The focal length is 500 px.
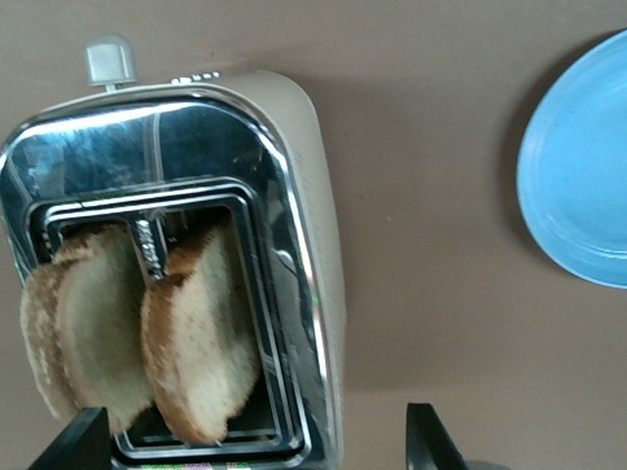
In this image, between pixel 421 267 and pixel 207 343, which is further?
pixel 421 267

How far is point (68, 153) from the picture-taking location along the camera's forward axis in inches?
8.91

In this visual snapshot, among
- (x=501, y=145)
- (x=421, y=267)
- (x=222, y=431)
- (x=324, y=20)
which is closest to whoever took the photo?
(x=222, y=431)

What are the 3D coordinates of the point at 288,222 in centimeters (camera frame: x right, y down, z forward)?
(-1.2, -0.6, 23.3)

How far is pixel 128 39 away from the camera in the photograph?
380mm

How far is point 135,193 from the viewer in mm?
230

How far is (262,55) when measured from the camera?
1.241ft

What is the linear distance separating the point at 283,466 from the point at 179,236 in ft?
0.471

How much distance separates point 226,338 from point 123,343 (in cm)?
5.3

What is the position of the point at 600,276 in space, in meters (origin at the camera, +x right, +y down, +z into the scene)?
(0.227, 0.033, 0.406)

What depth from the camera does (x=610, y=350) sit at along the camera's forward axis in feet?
1.465

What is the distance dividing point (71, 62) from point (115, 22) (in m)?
0.050

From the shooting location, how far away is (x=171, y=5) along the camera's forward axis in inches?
14.56

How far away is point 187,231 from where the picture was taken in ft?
0.830

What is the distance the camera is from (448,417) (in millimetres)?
484

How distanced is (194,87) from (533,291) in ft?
1.111

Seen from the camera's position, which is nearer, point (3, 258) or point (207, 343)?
point (207, 343)
